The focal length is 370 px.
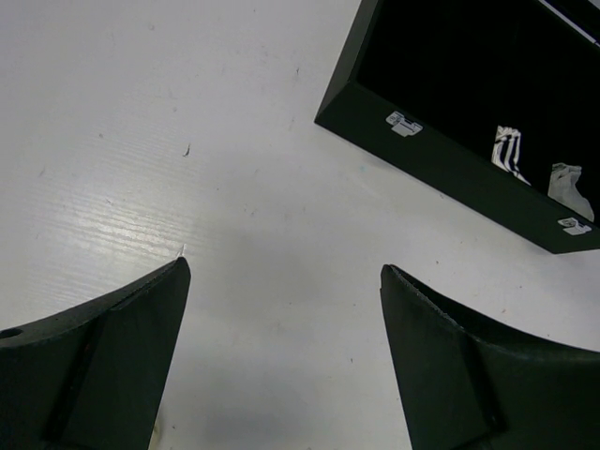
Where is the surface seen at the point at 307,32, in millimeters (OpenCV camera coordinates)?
(10, -209, 390)

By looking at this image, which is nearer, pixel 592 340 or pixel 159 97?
pixel 159 97

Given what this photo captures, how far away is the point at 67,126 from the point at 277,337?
0.811 ft

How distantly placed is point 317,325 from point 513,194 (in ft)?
0.778

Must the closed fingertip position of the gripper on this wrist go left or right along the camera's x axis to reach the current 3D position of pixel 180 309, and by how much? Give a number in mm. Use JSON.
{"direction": "left", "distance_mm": 40}

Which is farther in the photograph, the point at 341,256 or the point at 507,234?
the point at 507,234

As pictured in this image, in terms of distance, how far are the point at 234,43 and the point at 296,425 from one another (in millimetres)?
359

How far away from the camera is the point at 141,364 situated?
10.6 cm

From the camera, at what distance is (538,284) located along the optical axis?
441 mm

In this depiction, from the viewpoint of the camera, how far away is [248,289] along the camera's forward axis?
32.0 cm

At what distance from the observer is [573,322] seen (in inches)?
17.70

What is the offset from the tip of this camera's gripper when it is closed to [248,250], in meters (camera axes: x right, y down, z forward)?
(-0.038, 0.003, 0.177)

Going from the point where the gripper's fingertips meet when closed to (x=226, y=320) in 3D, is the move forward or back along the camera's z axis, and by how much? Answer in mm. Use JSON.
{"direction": "forward", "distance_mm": 160}

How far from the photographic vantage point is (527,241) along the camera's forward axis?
447mm

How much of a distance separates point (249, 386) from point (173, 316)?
0.661ft

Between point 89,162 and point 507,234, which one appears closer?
point 89,162

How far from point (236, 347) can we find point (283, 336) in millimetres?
42

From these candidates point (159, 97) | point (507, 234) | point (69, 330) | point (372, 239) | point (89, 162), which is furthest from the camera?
point (507, 234)

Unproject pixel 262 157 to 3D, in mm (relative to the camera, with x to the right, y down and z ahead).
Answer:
(-35, -66, 347)

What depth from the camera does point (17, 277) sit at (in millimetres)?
264

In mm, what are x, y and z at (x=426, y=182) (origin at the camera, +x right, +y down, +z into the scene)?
(140, -50, 404)

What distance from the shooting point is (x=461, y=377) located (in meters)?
0.075

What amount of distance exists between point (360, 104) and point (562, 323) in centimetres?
37.2

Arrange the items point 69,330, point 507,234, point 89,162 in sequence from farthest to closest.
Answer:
point 507,234 → point 89,162 → point 69,330

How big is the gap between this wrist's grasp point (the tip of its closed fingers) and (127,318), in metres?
0.066

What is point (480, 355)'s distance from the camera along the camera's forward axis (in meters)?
0.068

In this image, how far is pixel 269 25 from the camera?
376 mm
